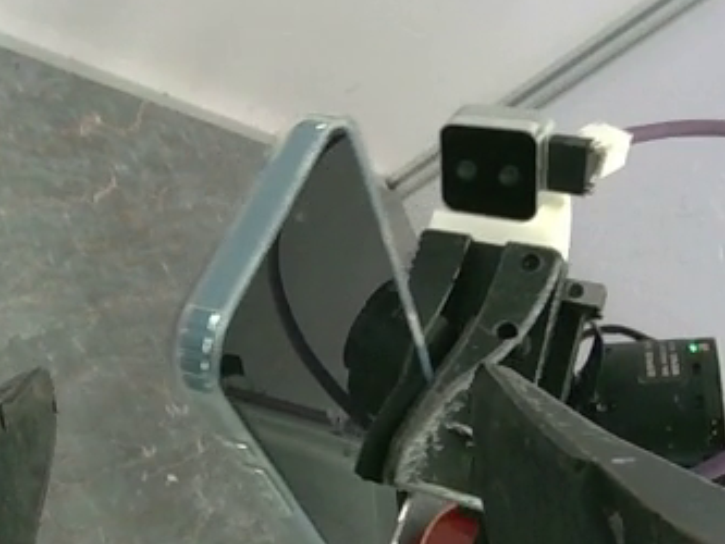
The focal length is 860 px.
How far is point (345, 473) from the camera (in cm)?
23.4
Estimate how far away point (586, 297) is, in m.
0.327
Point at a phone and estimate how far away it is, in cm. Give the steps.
Location: (318, 236)
Opposite edges: (283, 509), (318, 119)
Size in pixels = sqrt((318 - 283)^2 + (509 - 119)^2) = 392 px
Actual size: about 9.2 cm
Depth = focal length * actual size / size in pixels = 860 * 9.2 / 392 = 20.2 cm
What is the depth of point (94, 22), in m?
0.716
